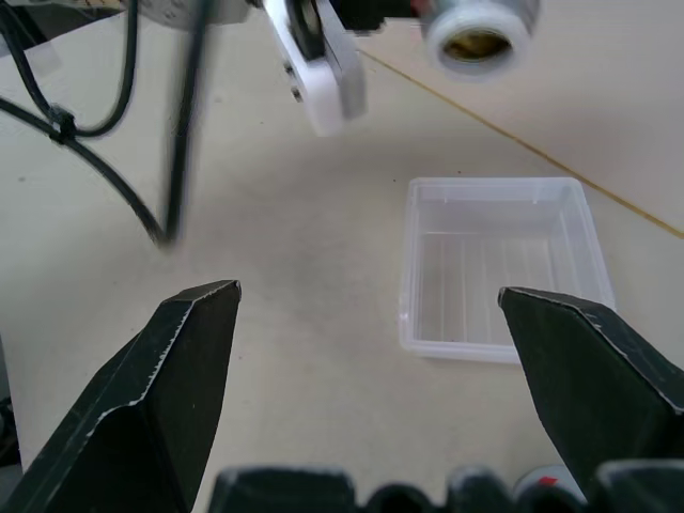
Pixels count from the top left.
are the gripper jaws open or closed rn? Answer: The gripper jaws are open, with a wide gap between them.
Can you measure the box located at (503, 267) to the point at (544, 382), in millimeters? Roughly is fine. Answer: 185 mm.
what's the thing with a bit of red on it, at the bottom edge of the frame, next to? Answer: the right gripper jaw
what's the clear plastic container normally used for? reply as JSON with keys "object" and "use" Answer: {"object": "clear plastic container", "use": "holding or storing items"}
Are the camera and the box located at (503, 267) separated by more than 400 mm? Answer: No.
